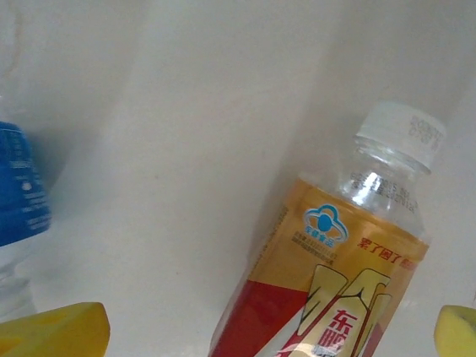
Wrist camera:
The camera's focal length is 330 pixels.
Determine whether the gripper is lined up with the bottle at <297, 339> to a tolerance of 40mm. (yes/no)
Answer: yes
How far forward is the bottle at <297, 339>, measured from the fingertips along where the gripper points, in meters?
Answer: It's 0.011m.
